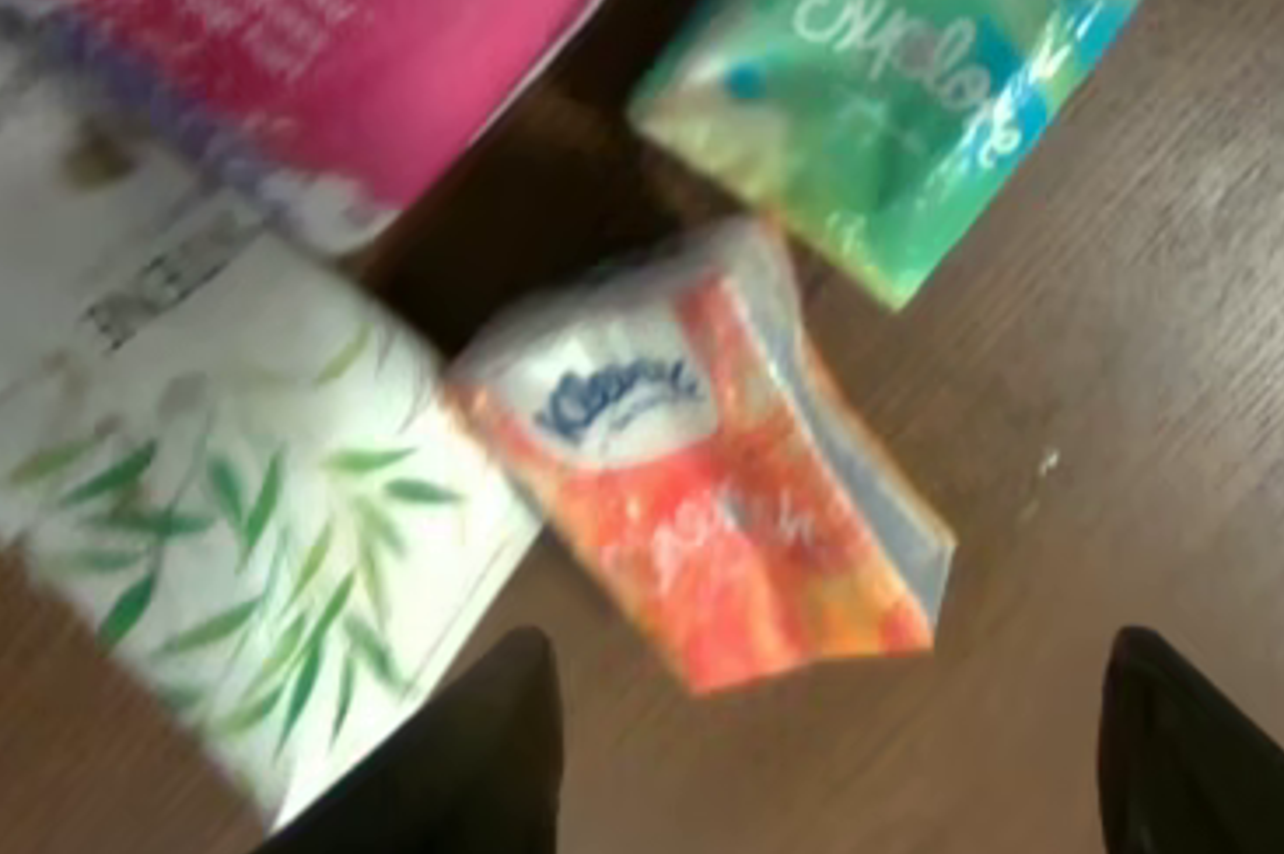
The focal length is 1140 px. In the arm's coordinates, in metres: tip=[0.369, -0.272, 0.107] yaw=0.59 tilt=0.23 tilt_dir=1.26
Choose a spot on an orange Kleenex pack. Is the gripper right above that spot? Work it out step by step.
Orange Kleenex pack: at (708, 498)
Spot straight below the gripper: (723, 375)
Error right in the image ≈ -0.002 m
Error up in the image ≈ -0.023 m
Image right, in the arm's axes = (cos(yaw), sin(yaw)) = (cos(0.59), sin(0.59)) = (0.831, 0.556)
Image up, in the arm's axes = (-sin(yaw), cos(yaw)) = (-0.556, 0.831)
Move = error right · image right + error up · image up = -0.002 · (0.831, 0.556) + (-0.023) · (-0.556, 0.831) = (0.011, -0.020) m
Target = tip + move = (0.369, -0.272) + (0.011, -0.020) = (0.380, -0.292) m
Distance to move = √(0.011² + (-0.020)²) = 0.023 m
Lined up (within 0.02 m)? 0.023 ≥ 0.02, so no
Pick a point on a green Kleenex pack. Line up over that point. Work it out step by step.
Green Kleenex pack: at (911, 1)
Spot straight below the gripper: (723, 375)
Error right in the image ≈ 0.026 m
Error up in the image ≈ 0.052 m
Image right, in the arm's axes = (cos(yaw), sin(yaw)) = (cos(0.59), sin(0.59)) = (0.831, 0.556)
Image up, in the arm's axes = (-sin(yaw), cos(yaw)) = (-0.556, 0.831)
Move = error right · image right + error up · image up = 0.026 · (0.831, 0.556) + 0.052 · (-0.556, 0.831) = (-0.007, 0.058) m
Target = tip + move = (0.369, -0.272) + (-0.007, 0.058) = (0.362, -0.214) m
Distance to move = √((-0.007)² + 0.058²) = 0.058 m
Already lined up (within 0.02 m)? 0.058 ≥ 0.02, so no
